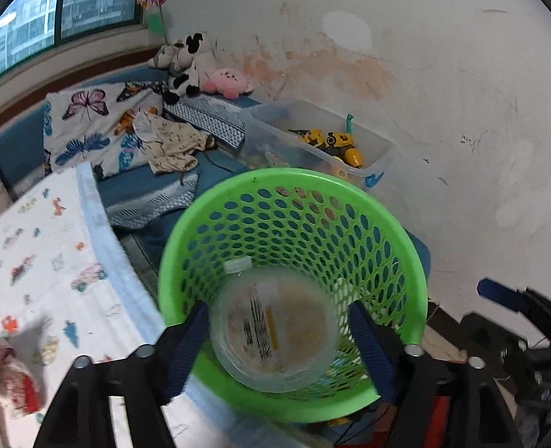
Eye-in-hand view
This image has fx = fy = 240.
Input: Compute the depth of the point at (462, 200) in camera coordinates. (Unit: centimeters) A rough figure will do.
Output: 61 cm
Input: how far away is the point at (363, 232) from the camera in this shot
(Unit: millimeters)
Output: 296 mm
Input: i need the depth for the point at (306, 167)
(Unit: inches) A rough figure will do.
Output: 25 in
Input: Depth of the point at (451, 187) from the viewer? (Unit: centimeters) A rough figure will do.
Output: 63 cm
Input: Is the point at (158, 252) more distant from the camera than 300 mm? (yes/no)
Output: Yes
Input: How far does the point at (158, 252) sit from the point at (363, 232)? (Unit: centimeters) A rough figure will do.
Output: 53 cm
